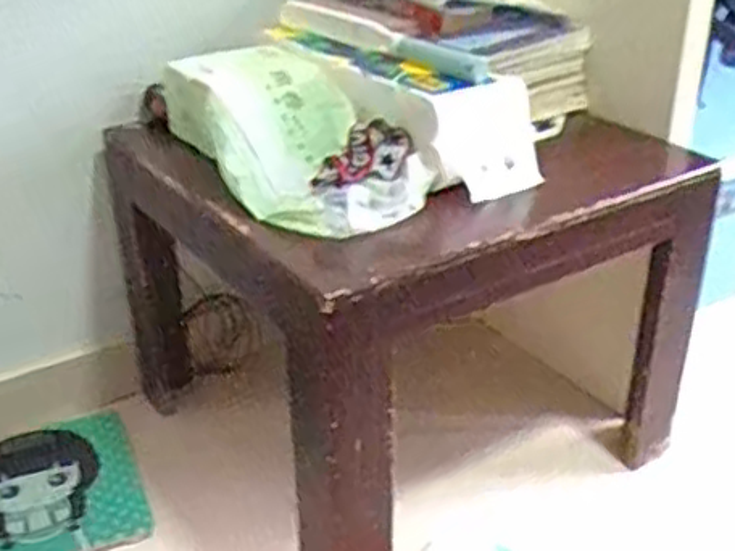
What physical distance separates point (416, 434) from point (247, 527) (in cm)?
26.3

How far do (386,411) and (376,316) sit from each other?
0.112m

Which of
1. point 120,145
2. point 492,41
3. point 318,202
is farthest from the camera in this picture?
point 492,41

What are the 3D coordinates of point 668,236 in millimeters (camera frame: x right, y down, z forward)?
(349, -46, 1074)

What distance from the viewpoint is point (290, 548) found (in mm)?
1066

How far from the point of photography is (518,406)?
1251 millimetres

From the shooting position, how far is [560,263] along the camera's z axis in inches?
39.56

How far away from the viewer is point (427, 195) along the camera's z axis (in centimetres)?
99.9

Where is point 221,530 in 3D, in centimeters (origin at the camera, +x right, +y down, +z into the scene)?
(-17.7, 31.0, 111.2)

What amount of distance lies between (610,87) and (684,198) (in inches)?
10.66

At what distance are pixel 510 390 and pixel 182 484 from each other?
44.3 centimetres

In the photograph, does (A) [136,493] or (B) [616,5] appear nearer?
(A) [136,493]

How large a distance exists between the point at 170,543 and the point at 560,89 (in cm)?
78.0

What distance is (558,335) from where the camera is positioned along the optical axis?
1.164 metres

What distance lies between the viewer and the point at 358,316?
35.03 inches

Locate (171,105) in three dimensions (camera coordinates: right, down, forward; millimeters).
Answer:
(-251, -218, 1170)

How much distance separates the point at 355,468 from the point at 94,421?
434 millimetres

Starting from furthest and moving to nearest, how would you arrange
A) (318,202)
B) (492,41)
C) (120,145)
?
1. (492,41)
2. (120,145)
3. (318,202)

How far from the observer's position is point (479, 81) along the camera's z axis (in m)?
1.030

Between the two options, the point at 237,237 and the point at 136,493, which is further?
the point at 136,493

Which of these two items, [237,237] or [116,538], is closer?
[237,237]

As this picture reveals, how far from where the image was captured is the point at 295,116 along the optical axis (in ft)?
3.680

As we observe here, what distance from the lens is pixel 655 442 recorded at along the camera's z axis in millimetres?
1256
